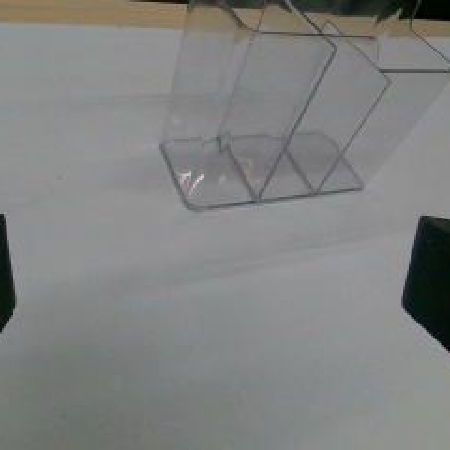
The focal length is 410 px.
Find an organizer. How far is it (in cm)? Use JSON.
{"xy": [310, 79], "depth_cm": 18.9}
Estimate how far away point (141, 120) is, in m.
0.268
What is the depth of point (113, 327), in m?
0.175
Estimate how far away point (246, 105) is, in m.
0.195
